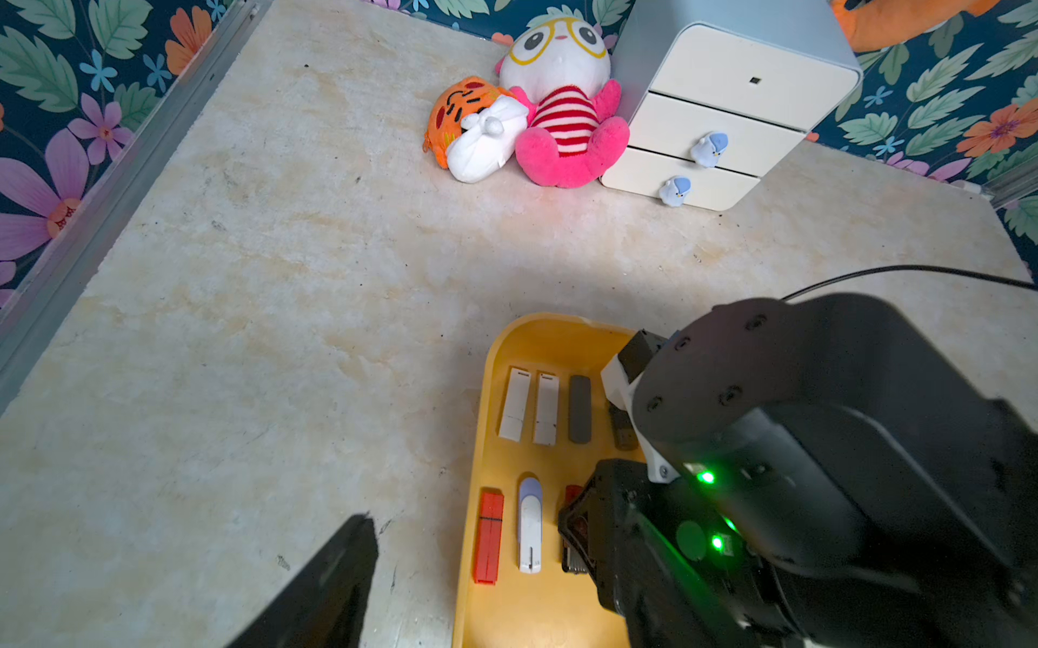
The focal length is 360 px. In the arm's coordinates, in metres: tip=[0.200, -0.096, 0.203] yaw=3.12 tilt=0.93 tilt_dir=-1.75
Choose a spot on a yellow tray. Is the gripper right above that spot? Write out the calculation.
Yellow tray: at (542, 608)
Going straight down, the gripper lands at: (450, 516)
Error right in the image ≈ 0.068 m
Error up in the image ≈ -0.057 m
Image right, in the arm's axes = (cos(yaw), sin(yaw)) = (cos(3.12), sin(3.12)) = (-1.000, 0.022)
Image up, in the arm's axes = (-sin(yaw), cos(yaw)) = (-0.022, -1.000)
Move = error right × image right + error up × image up = 0.068 × (-1.000, 0.022) + (-0.057) × (-0.022, -1.000) = (-0.067, 0.058) m
Goal = tip + move = (0.200, -0.096) + (-0.067, 0.058) = (0.133, -0.038) m
Distance to move = √((-0.067)² + 0.058²) = 0.089 m
Lined up (within 0.02 m)? 0.089 ≥ 0.02, so no
